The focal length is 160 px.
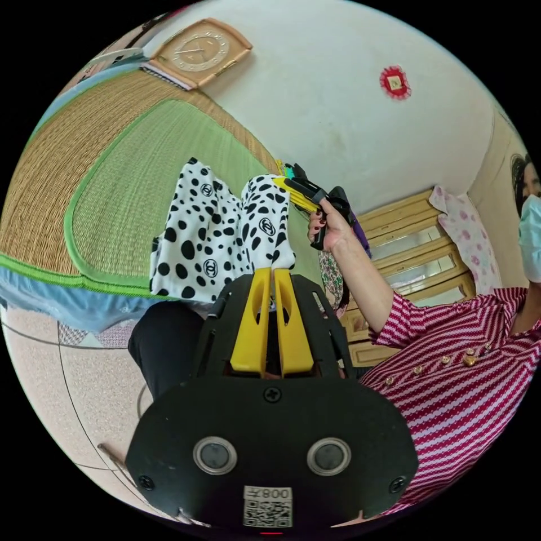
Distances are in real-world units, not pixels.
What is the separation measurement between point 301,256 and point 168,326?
83.6 cm

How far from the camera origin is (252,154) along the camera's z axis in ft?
2.670

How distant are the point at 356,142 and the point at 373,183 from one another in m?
0.667

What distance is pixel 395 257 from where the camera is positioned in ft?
5.560

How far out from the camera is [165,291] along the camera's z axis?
24.9cm

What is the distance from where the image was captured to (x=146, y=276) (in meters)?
0.237

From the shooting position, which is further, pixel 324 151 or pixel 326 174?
pixel 326 174

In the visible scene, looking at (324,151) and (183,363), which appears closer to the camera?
(183,363)

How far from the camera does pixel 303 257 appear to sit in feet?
3.337

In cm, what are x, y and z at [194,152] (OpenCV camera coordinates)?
(-28.3, -43.6, 41.8)

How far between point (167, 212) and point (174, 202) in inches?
1.12

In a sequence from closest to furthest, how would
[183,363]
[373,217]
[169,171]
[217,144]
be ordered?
[183,363]
[169,171]
[217,144]
[373,217]

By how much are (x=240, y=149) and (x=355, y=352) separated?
2.344 metres

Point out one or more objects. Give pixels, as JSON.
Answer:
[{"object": "wooden cabinet", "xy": [416, 253]}, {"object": "clock", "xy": [199, 51]}, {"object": "green woven mat", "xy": [141, 169]}]

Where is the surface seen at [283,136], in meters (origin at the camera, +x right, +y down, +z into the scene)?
(0.079, -1.075, 0.940)

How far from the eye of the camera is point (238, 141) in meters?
0.715

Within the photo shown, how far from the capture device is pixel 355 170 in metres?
1.295

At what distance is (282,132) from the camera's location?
2.984 ft
